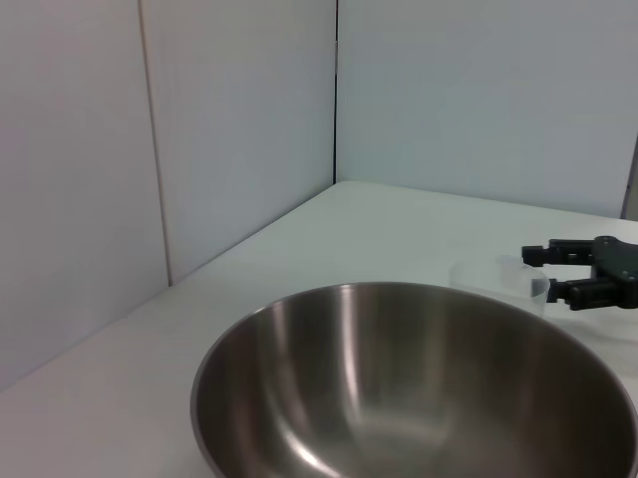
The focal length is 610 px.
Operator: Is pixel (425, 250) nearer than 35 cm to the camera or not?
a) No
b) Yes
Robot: a) No
